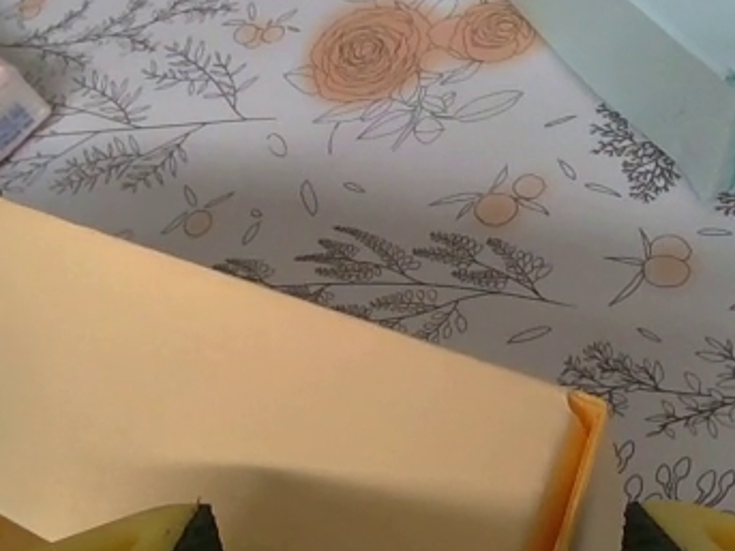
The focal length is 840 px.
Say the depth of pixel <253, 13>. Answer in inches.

about 11.5 inches

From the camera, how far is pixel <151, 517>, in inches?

about 3.5 inches

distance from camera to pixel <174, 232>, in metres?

about 0.253 metres

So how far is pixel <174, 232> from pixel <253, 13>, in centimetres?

about 9.0 centimetres

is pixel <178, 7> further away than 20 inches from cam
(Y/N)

N

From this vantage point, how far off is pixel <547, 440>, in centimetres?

about 9.1 centimetres

